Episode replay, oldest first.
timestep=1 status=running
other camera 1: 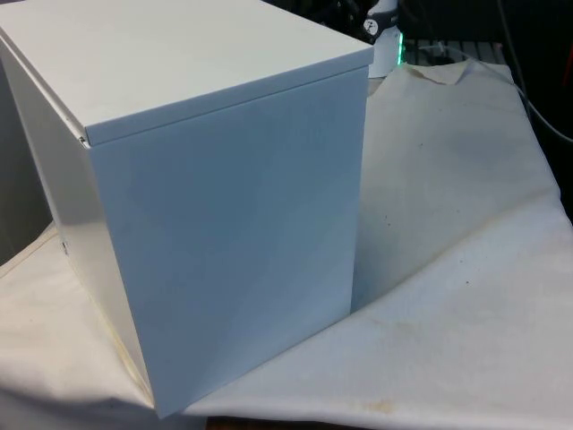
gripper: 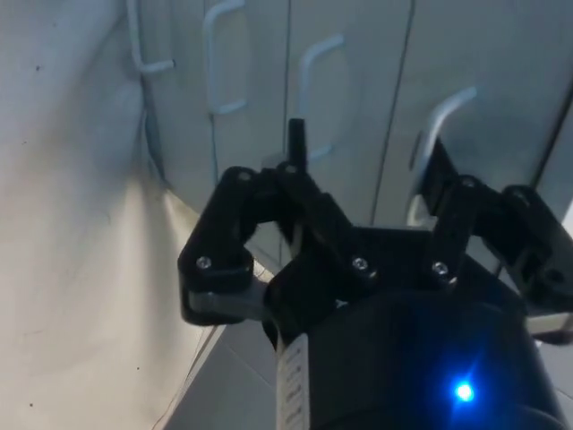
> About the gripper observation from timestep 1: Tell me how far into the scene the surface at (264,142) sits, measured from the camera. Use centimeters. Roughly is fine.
36 cm
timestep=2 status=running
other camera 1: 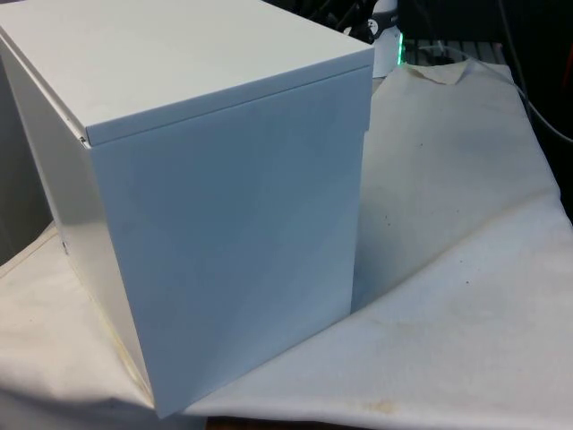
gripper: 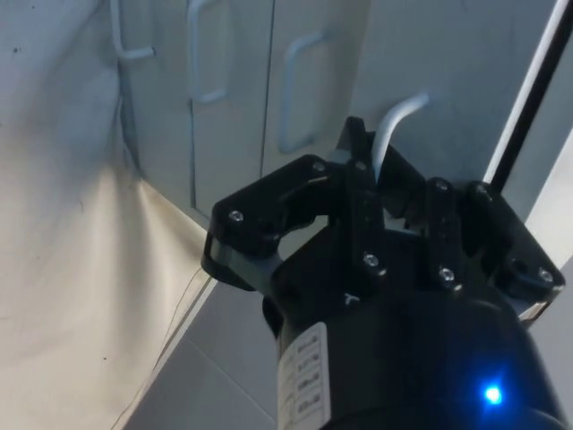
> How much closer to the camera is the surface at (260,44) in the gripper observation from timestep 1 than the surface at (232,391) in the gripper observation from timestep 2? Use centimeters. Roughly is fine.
105 cm
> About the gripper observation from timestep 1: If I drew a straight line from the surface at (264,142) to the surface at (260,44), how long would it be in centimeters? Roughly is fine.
7 cm
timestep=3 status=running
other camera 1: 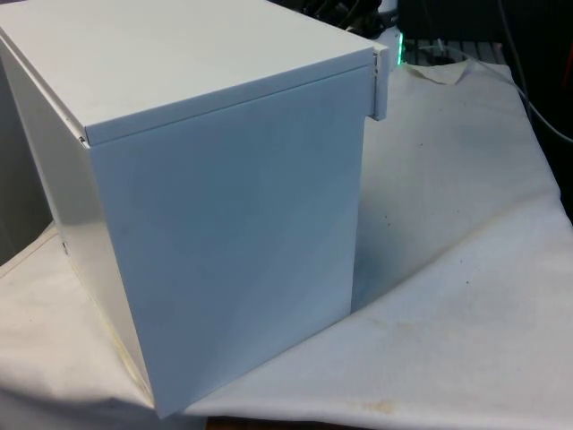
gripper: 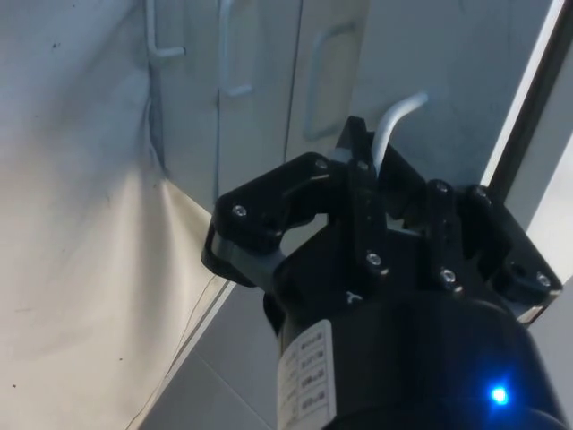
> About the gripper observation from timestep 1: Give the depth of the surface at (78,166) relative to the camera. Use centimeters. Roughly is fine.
44 cm
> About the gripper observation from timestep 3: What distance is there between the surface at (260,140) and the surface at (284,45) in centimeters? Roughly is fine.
8 cm
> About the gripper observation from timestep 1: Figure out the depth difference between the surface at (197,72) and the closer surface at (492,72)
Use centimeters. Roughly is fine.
16 cm
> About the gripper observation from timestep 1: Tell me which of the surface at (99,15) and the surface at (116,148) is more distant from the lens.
the surface at (116,148)
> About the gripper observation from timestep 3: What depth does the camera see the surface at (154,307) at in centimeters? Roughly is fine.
63 cm
